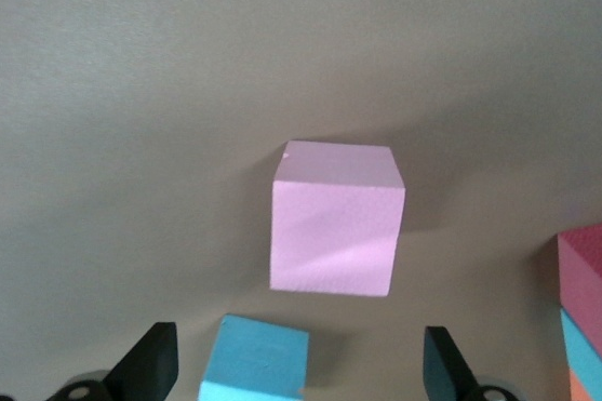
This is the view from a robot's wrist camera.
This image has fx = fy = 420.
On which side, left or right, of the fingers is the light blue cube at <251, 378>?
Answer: left
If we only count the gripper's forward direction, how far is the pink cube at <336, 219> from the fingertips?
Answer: 0.035 m
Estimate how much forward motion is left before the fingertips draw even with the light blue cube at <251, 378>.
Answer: 0.085 m
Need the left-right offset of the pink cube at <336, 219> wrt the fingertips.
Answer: right: 0.014 m
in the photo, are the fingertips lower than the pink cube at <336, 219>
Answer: yes
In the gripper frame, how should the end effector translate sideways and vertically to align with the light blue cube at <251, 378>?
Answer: left: 0.036 m, then down: 0.062 m
